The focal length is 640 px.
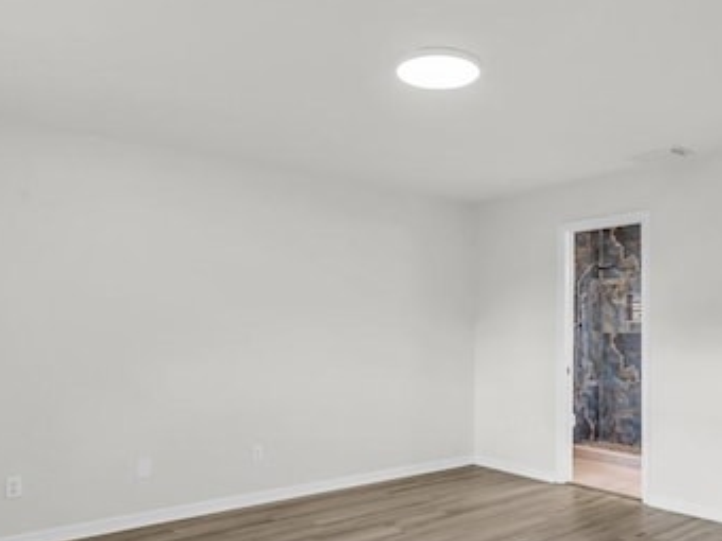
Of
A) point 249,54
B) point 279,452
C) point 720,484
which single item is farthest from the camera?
point 279,452

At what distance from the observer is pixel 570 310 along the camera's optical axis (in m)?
5.27

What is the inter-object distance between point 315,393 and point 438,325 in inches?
55.3

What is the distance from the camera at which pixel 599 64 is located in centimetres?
290

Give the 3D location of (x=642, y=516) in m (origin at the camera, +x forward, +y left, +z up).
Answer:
(4.12, -1.97, -1.72)

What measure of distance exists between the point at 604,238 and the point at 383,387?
128 inches

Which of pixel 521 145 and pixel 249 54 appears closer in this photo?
pixel 249 54

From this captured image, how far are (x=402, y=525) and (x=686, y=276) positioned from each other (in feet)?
8.67

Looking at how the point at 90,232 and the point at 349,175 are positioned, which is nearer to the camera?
the point at 90,232

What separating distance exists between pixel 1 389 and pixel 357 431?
8.31 ft

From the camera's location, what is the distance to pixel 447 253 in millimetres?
5997

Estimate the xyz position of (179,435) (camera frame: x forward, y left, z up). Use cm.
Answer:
(450, 121, -115)

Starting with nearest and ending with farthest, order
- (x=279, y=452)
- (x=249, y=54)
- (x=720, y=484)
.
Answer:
(x=249, y=54)
(x=720, y=484)
(x=279, y=452)

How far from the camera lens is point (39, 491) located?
13.2 ft

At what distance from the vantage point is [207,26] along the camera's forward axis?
9.12 ft

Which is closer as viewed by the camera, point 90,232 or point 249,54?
point 249,54

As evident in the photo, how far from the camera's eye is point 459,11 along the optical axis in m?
2.50

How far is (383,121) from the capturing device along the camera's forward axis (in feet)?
12.7

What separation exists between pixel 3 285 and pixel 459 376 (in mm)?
3690

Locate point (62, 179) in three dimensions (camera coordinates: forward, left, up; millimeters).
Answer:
(4270, 1789, 536)

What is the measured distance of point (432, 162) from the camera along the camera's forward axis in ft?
15.6

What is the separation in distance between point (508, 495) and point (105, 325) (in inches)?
124

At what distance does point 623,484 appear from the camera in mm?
5058
